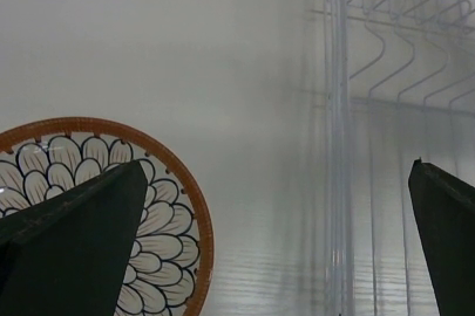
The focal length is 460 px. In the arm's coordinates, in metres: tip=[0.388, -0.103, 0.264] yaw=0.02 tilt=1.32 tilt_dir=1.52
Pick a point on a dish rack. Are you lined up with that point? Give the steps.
Dish rack: pixel (446, 75)
Where the gripper would land if it went straight down: (201, 263)
Error right in the image ≈ 0.255 m
Error up in the image ≈ 0.211 m
Image right, in the arm's axes = (cos(yaw), sin(yaw)) = (cos(0.02), sin(0.02)) = (1.000, 0.020)
Image up, in the arm's axes = (-sin(yaw), cos(yaw)) = (-0.020, 1.000)
Move = error right × image right + error up × image up = 0.255 × (1.000, 0.020) + 0.211 × (-0.020, 1.000) = (0.251, 0.216) m
Target = tip + move = (0.388, -0.103) + (0.251, 0.216) = (0.639, 0.113) m
Length of the move = √(0.251² + 0.216²) = 0.331 m
Lined up (within 0.02 m)? 0.331 ≥ 0.02, so no
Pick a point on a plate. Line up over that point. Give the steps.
Plate: pixel (34, 162)
Where the gripper would land if it went straight down: (201, 263)
Error right in the image ≈ -0.131 m
Error up in the image ≈ 0.072 m
Image right, in the arm's axes = (cos(yaw), sin(yaw)) = (cos(0.02), sin(0.02)) = (1.000, 0.020)
Image up, in the arm's axes = (-sin(yaw), cos(yaw)) = (-0.020, 1.000)
Move = error right × image right + error up × image up = -0.131 × (1.000, 0.020) + 0.072 × (-0.020, 1.000) = (-0.132, 0.069) m
Target = tip + move = (0.388, -0.103) + (-0.132, 0.069) = (0.256, -0.034) m
Length of the move = √((-0.132)² + 0.069²) = 0.149 m
Lined up already (within 0.02 m)? 0.149 ≥ 0.02, so no
